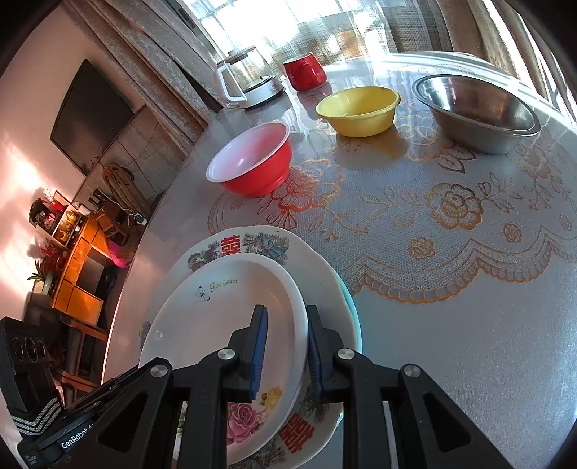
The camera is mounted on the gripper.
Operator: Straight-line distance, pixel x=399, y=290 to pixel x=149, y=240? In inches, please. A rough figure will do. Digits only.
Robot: 16
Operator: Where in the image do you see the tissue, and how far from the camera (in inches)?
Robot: can't see any tissue
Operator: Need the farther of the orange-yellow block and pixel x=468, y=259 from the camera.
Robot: orange-yellow block not visible
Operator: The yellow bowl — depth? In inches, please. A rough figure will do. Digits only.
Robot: 10
